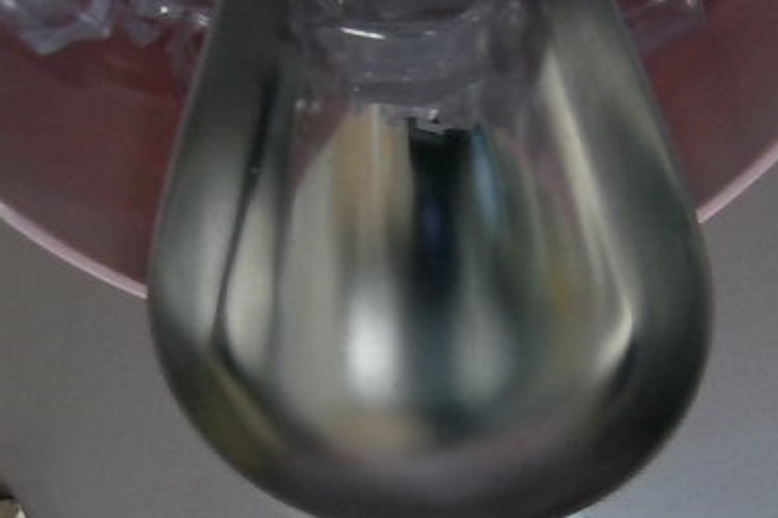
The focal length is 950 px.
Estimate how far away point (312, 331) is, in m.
0.14
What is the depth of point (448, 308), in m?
0.14
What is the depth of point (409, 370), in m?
0.14
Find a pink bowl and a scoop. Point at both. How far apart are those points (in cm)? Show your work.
Pink bowl: pixel (60, 141), depth ~ 19.7 cm
Scoop: pixel (432, 325), depth ~ 14.1 cm
Offset in the image plane ~ 8.4 cm
Depth offset = 19.7 - 14.1 = 5.6 cm
Total distance = sqrt(offset in the image plane**2 + depth offset**2) = sqrt(8.4**2 + 5.6**2) = 10.1 cm
